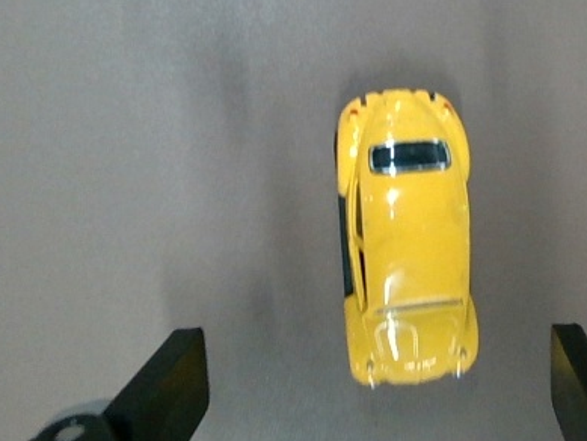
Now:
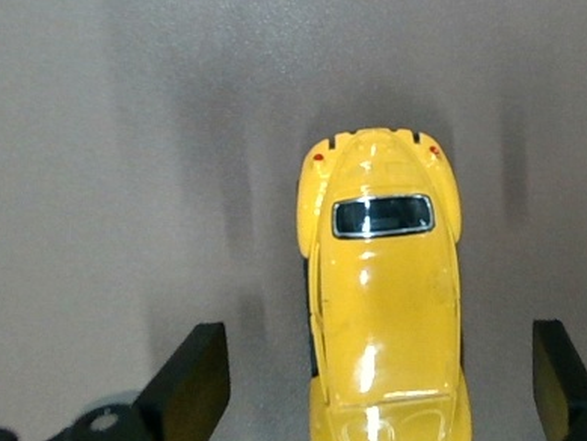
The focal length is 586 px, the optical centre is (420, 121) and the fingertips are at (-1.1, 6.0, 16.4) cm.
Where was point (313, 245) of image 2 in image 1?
[351, 181]
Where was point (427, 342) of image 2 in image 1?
[444, 258]
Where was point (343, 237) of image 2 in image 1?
[377, 173]
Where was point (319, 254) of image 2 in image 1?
[358, 187]
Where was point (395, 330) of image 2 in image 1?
[419, 248]
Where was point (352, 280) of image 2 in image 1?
[384, 207]
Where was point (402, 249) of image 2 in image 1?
[424, 183]
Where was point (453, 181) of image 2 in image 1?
[463, 132]
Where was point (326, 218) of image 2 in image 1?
[363, 158]
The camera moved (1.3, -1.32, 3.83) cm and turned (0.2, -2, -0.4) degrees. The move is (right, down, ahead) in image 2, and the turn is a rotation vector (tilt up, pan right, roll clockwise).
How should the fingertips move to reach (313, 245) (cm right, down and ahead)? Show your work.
In image 1: (351, 181)
Lens distortion: small
Without the rotation = (351, 181) rotated by (-0.2, 2, 0.4) degrees = (371, 182)
Disparity in y = 182 - 245 = -63 px
Pixels from centre = 182 - 121 = 61 px
Depth = (focal length * move down - pixels from centre * move ahead) / disparity = (586 * (-1.32) - 61 * 3.83) / (-63) = (-773.52 - 233.63) / (-63) = -1007.15 / (-63) = 16.0 cm
Right of the camera = (x - centre x) * depth / focal length = (313 - 420) * 16.0 / 586 = -2.9 cm
Down from the camera = (y - centre y) * depth / focal length = (245 - 121) * 16.0 / 586 = 3.4 cm
Offset = (right, down, depth) - fingertips = (-2.9, 3.4, 16.0) - (-1.1, 6.0, 16.4) = (-1.8, -2.6, -0.4) cm
Between the fingers? no
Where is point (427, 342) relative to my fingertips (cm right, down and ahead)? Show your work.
In image 1: (444, 258)
Lens distortion: small
Without the rotation = (444, 258) rotated by (-0.2, 2, 0.4) degrees = (464, 261)
Disparity in y = 261 - 342 = -81 px
Pixels from centre = 261 - 121 = 140 px
Depth = (focal length * move down - pixels from centre * move ahead) / disparity = (586 * (-1.32) - 140 * 3.83) / (-81) = (-773.52 - 536.2) / (-81) = -1309.72 / (-81) = 16.2 cm
Right of the camera = (x - centre x) * depth / focal length = (427 - 420) * 16.2 / 586 = 0.2 cm
Down from the camera = (y - centre y) * depth / focal length = (342 - 121) * 16.2 / 586 = 6.1 cm
Offset = (right, down, depth) - fingertips = (0.2, 6.1, 16.2) - (-1.1, 6.0, 16.4) = (1.3, 0.1, -0.2) cm
Between the fingers? yes
